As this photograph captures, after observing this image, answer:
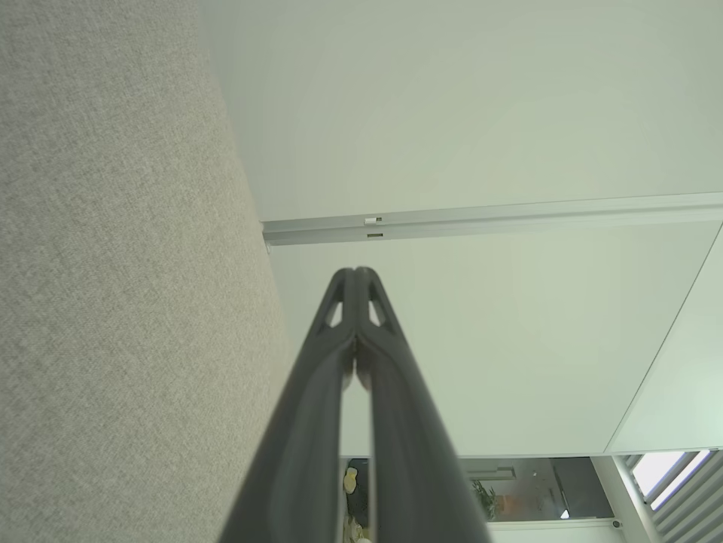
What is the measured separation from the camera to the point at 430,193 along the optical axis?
2.320 ft

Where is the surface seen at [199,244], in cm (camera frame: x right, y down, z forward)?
(-11.7, -1.9, 25.9)

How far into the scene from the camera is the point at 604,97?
569 mm

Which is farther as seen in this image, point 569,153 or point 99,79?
point 569,153

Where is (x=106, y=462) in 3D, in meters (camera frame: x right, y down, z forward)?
(-0.119, 0.090, 0.164)

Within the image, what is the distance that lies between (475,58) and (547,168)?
0.229m

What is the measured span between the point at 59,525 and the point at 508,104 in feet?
2.290

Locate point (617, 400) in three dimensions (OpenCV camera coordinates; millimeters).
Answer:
(700, 352, 1023)

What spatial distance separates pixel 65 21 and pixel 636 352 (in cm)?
114.8

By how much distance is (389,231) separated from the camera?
2.531 ft

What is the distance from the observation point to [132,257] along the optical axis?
18.8 cm

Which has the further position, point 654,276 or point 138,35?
point 654,276

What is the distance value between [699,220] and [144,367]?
894mm

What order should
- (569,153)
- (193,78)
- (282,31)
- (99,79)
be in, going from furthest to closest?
(569,153), (282,31), (193,78), (99,79)

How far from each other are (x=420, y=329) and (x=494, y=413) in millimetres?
413

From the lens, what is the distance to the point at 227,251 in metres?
0.306

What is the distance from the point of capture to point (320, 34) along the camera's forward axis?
55.1 cm

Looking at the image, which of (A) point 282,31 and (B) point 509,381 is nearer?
(A) point 282,31

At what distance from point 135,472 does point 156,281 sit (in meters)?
0.101

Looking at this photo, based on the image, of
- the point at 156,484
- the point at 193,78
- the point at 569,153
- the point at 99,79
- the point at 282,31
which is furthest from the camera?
the point at 569,153

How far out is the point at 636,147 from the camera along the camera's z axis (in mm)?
609

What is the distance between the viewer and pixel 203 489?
24.2cm

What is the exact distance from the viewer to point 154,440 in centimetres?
19.7
